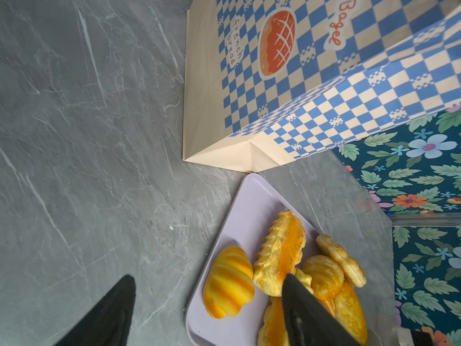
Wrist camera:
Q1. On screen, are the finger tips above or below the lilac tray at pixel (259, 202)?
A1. Below

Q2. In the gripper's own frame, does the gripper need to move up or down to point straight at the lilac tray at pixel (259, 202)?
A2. down

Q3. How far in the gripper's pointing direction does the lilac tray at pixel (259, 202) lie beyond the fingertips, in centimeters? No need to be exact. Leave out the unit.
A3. 25

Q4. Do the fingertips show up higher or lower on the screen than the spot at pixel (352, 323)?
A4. Higher

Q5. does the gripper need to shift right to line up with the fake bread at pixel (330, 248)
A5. Yes

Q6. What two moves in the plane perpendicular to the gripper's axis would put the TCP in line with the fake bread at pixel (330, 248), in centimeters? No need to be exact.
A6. right by 26, down by 23

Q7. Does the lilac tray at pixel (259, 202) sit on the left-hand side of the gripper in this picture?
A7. No

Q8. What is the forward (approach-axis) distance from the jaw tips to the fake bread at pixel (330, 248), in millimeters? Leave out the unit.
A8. 237

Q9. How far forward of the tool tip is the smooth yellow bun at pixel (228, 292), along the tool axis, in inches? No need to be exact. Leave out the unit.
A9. 4

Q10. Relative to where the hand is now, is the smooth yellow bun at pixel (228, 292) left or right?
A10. right

